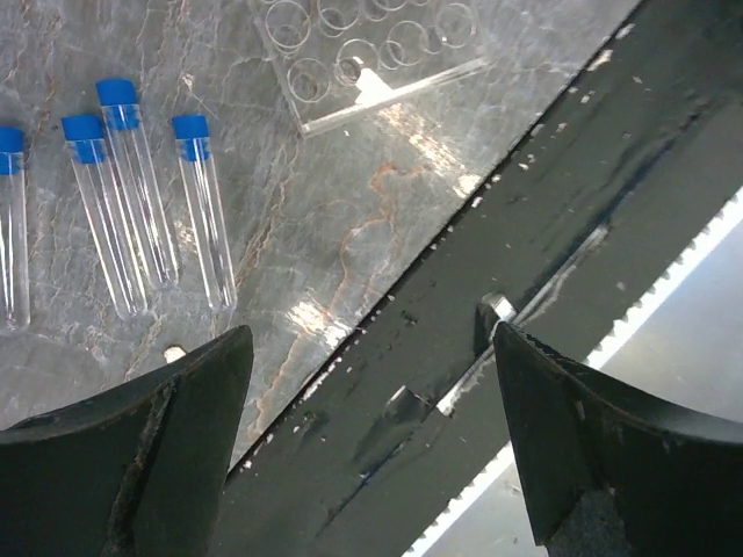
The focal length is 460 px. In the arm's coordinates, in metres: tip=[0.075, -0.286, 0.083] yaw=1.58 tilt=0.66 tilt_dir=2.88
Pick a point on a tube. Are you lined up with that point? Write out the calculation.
Tube: pixel (84, 130)
Where the gripper would land, going straight down: (343, 283)
Offset right in the picture ≈ -0.097 m
Offset up in the picture ≈ 0.069 m
Picture right, in the arm's axes = (cos(yaw), sin(yaw)) = (cos(1.58), sin(1.58)) = (-0.009, 1.000)
Picture up, in the arm's axes = (-sin(yaw), cos(yaw)) = (-1.000, -0.009)
Move = offset right × picture right + offset up × picture up = -0.097 × (-0.009, 1.000) + 0.069 × (-1.000, -0.009) = (-0.068, -0.098) m
New position = tip + move = (0.075, -0.286) + (-0.068, -0.098) = (0.007, -0.384) m
Length of the move = √((-0.068)² + (-0.098)²) = 0.119 m
Lined up (within 0.02 m)? 0.119 ≥ 0.02, so no
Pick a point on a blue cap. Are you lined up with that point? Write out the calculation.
Blue cap: pixel (114, 92)
Where the gripper would land, going straight down: (343, 283)
Offset right in the picture ≈ -0.085 m
Offset up in the picture ≈ 0.082 m
Picture right, in the arm's axes = (cos(yaw), sin(yaw)) = (cos(1.58), sin(1.58)) = (-0.009, 1.000)
Picture up, in the arm's axes = (-sin(yaw), cos(yaw)) = (-1.000, -0.009)
Move = offset right × picture right + offset up × picture up = -0.085 × (-0.009, 1.000) + 0.082 × (-1.000, -0.009) = (-0.081, -0.086) m
New position = tip + move = (0.075, -0.286) + (-0.081, -0.086) = (-0.006, -0.372) m
Length of the move = √((-0.081)² + (-0.086)²) = 0.118 m
Lined up (within 0.02 m)? 0.118 ≥ 0.02, so no
